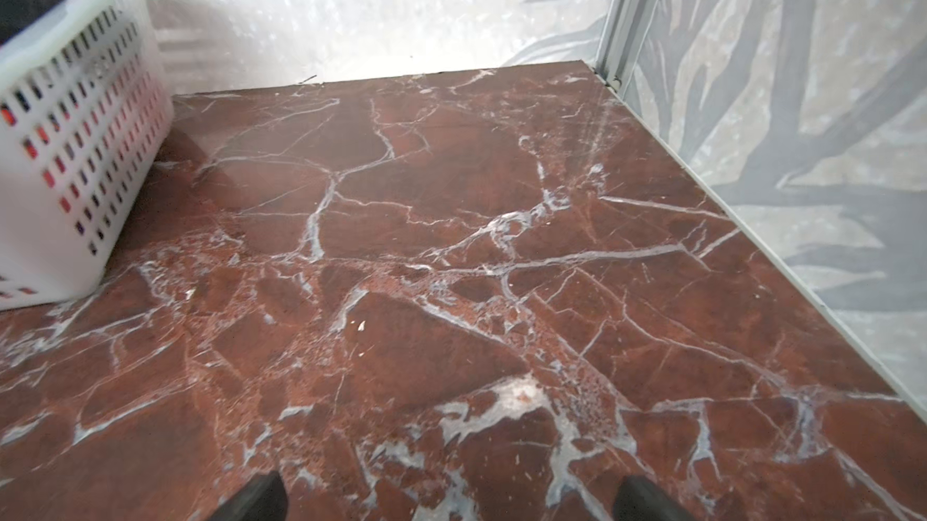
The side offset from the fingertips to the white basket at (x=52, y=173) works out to 19 cm to the left.
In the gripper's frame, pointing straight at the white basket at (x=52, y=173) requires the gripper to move up.
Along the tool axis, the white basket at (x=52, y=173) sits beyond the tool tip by 11 cm.
